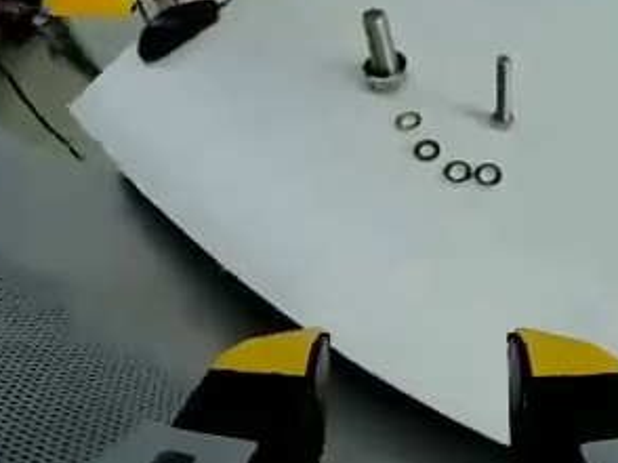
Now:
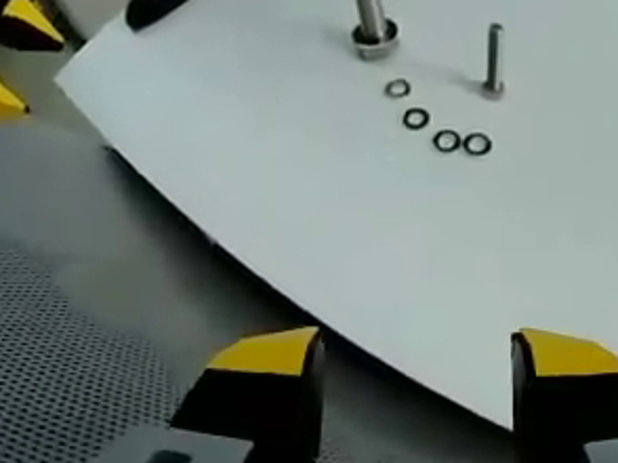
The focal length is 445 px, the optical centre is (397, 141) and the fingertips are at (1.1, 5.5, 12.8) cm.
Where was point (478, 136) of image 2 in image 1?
[489, 166]
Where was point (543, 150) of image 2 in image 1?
[551, 176]
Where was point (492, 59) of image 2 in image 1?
[501, 91]
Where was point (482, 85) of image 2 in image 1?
[491, 116]
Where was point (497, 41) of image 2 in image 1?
[505, 72]
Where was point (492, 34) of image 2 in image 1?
[500, 66]
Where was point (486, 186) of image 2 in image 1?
[495, 215]
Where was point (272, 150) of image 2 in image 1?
[283, 182]
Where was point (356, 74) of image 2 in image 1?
[367, 107]
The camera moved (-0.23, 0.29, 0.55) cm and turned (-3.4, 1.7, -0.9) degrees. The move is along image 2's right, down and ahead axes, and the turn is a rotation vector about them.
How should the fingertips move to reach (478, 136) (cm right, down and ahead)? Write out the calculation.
Match in image 1: (489, 166)
Lens distortion: small
Corrected for the turn = (489, 166) rotated by (3.4, -1.7, 0.9) degrees = (475, 141)
Shift in y = 141 - 136 = 5 px, too small to triangulate
Depth by eye ≈ 29.6 cm
Right of the camera = (x - centre x) × depth / focal length = (478 - 397) × 29.6 / 445 = 5.4 cm
Down from the camera = (y - centre y) × depth / focal length = (136 - 141) × 29.6 / 445 = -0.3 cm
From the fingertips = (right, down, depth) - fingertips = (5.4, -0.3, 29.6) - (1.1, 5.5, 12.8) = (4.3, -5.8, 16.8) cm
If I closed now, would that point be between the fingertips? no
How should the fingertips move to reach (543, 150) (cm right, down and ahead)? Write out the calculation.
Match in image 1: (551, 176)
Lens distortion: small
Corrected for the turn = (551, 176) rotated by (3.4, -1.7, 0.9) degrees = (536, 152)
Shift in x = 536 - 543 = -7 px, too small to triangulate
Depth by eye ≈ 28.3 cm
Right of the camera ≈ 9.6 cm
Down from the camera ≈ 0.6 cm
From the fingertips = (right, down, depth) - fingertips = (9.6, 0.6, 28.3) - (1.1, 5.5, 12.8) = (8.5, -4.9, 15.5) cm
If I closed now, would that point be between the fingertips? no
